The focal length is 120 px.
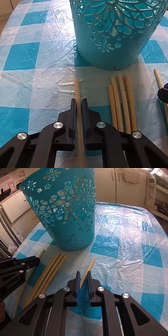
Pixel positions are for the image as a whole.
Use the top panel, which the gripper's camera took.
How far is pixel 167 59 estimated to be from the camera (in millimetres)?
170

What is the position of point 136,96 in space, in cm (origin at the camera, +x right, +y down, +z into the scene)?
(6.7, 1.7, 13.9)

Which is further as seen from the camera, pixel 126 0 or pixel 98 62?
pixel 98 62

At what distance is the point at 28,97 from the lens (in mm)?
132

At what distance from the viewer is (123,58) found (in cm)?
13.1

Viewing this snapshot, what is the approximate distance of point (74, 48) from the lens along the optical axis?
6.76 inches

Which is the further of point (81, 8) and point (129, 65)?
point (129, 65)

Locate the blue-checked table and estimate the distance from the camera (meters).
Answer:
(32, 55), 0.162 meters

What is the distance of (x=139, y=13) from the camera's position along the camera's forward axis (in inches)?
2.84

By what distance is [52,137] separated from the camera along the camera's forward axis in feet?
0.218

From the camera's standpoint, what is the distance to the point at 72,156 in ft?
0.343

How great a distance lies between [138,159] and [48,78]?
133 millimetres

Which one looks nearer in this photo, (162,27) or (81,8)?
(81,8)

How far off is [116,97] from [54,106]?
0.072 m

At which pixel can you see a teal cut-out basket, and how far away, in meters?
(117, 12), 0.075 meters

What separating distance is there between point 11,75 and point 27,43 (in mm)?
64

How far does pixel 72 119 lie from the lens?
0.293ft

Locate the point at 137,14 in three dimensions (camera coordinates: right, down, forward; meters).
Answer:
(0.044, -0.053, 0.073)

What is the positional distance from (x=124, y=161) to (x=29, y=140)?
5.9cm
